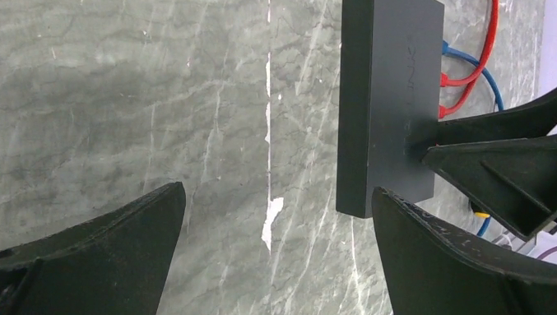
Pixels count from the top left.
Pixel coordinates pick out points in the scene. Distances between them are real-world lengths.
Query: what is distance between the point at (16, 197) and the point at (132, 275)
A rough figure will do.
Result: approximately 6 cm
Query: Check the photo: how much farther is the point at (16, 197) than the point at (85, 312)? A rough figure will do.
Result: approximately 5 cm
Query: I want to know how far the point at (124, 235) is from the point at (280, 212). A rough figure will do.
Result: approximately 12 cm
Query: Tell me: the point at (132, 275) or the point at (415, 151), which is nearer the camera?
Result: the point at (132, 275)
